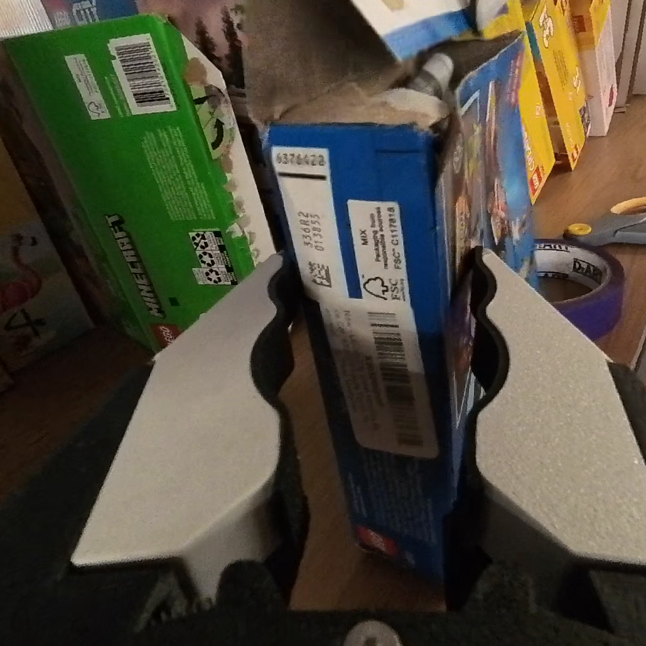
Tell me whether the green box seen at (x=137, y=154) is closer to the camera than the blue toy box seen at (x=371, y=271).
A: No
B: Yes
A
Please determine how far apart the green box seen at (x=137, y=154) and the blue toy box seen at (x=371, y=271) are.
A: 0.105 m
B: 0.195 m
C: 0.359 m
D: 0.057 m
B
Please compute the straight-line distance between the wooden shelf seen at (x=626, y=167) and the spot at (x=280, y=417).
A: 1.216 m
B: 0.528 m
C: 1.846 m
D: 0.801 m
B
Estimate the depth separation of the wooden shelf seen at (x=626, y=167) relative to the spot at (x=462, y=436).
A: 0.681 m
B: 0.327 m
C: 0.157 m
B
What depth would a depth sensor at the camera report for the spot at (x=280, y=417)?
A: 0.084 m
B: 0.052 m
A
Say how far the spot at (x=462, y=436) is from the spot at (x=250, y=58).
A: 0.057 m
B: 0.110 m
B
